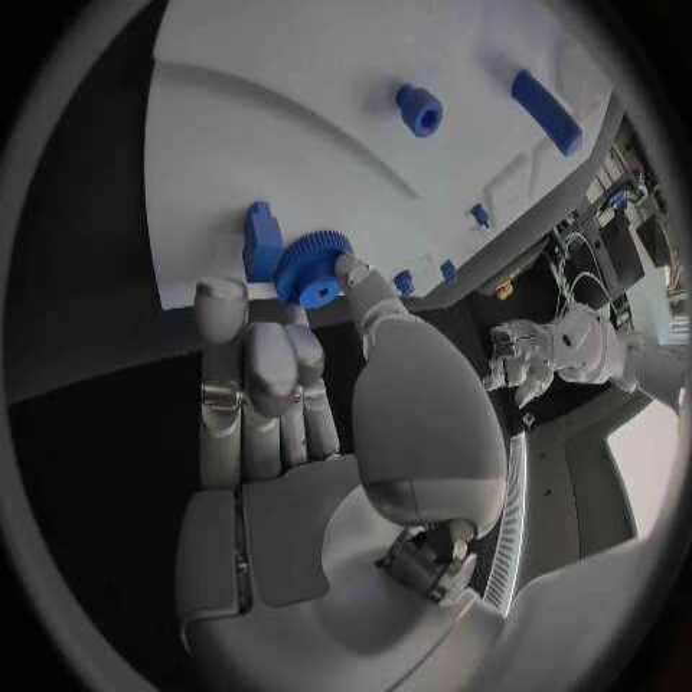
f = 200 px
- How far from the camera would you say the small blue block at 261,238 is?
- 2.8 in
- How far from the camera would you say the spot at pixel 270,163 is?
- 2.6 in
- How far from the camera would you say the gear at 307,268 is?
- 4.8 in
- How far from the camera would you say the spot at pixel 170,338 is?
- 5.2 in
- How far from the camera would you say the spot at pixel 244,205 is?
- 3.0 in
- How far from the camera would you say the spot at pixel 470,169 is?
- 4.0 in
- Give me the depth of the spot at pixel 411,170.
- 3.5 in
